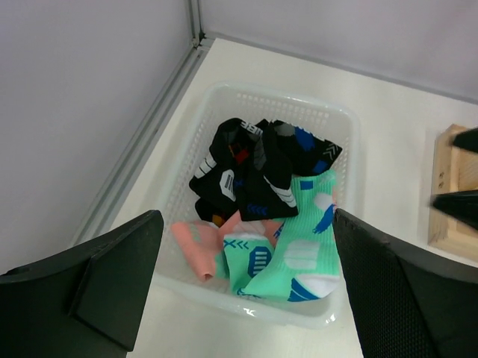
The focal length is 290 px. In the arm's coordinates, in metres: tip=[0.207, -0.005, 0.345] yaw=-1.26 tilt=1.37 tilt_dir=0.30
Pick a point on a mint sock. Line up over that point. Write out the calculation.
Mint sock: pixel (302, 271)
Spot straight below the gripper: (235, 288)
Gap right in the picture ≈ 0.080 m
Gap up in the picture ≈ 0.015 m
Picture right, in the arm's axes = (cos(yaw), sin(yaw)) = (cos(-1.26), sin(-1.26)) = (0.306, -0.952)
Picture up, in the arm's axes = (-sin(yaw), cos(yaw)) = (0.952, 0.306)
Move = gap right * picture right + gap up * picture up = 0.080 * (0.306, -0.952) + 0.015 * (0.952, 0.306) = (0.039, -0.072) m
Goal = tip + move = (0.207, -0.005) + (0.039, -0.072) = (0.246, -0.077) m
Distance to move = sqrt(0.039^2 + (-0.072)^2) = 0.082 m
Lined up to begin with (within 0.02 m)? 0.082 >= 0.02, so no
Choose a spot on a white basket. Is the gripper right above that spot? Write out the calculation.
White basket: pixel (228, 100)
Spot straight below the gripper: (235, 288)
Gap right in the picture ≈ -0.019 m
Gap up in the picture ≈ 0.315 m
Picture right, in the arm's axes = (cos(yaw), sin(yaw)) = (cos(-1.26), sin(-1.26)) = (0.306, -0.952)
Picture up, in the arm's axes = (-sin(yaw), cos(yaw)) = (0.952, 0.306)
Move = gap right * picture right + gap up * picture up = -0.019 * (0.306, -0.952) + 0.315 * (0.952, 0.306) = (0.294, 0.114) m
Goal = tip + move = (0.207, -0.005) + (0.294, 0.114) = (0.501, 0.109) m
Distance to move = sqrt(0.294^2 + 0.114^2) = 0.315 m
Lined up (within 0.02 m)? 0.315 >= 0.02, so no
